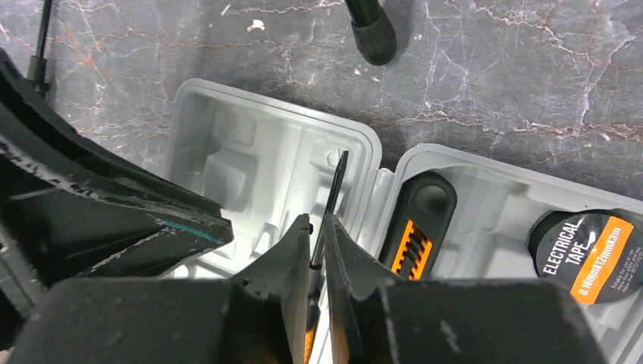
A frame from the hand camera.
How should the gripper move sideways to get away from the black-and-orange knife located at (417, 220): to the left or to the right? left
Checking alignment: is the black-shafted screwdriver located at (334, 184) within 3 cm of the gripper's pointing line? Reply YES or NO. YES.
